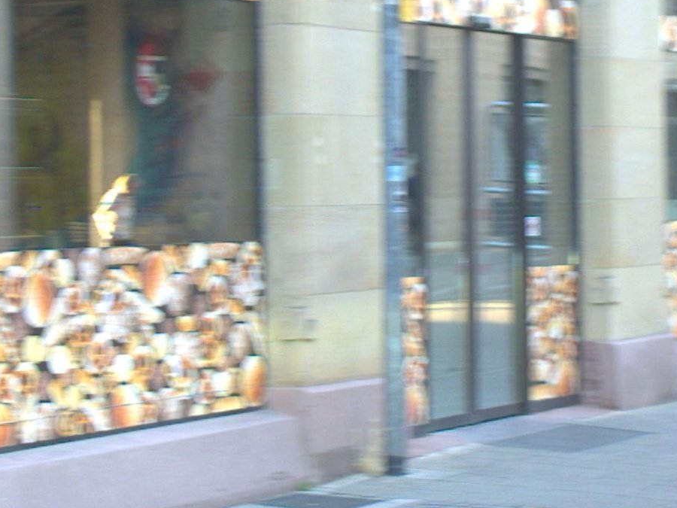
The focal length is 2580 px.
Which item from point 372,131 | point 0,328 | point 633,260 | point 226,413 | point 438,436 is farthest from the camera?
point 633,260

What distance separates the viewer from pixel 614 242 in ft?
52.9

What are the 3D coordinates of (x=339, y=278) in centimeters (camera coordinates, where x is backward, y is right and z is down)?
(-1262, 0, 12)

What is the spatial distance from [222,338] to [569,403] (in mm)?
4228

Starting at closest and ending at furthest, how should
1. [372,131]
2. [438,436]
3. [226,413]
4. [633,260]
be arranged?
[226,413] → [372,131] → [438,436] → [633,260]

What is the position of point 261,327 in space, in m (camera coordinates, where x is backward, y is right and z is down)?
(-12.34, -0.37, 0.35)

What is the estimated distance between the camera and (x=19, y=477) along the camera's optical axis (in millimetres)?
10347

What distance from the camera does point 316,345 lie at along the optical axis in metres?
12.5

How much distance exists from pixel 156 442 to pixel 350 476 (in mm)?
1453

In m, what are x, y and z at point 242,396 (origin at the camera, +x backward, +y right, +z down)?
(-12.20, -0.45, 0.67)

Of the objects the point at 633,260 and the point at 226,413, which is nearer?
the point at 226,413

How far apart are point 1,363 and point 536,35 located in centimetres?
571

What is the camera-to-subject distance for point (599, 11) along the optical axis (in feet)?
53.0

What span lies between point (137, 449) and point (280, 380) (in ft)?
4.77

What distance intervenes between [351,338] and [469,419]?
2.06m

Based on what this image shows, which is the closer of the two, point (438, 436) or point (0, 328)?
point (0, 328)

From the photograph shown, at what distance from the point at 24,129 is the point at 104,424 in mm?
19937

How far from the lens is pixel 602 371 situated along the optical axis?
1618 centimetres

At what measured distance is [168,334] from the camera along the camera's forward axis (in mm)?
11543

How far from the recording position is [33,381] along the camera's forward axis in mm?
10644

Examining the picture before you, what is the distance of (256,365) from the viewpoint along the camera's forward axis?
12277 millimetres

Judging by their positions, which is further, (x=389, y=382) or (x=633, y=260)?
(x=633, y=260)

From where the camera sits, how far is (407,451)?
1305 cm
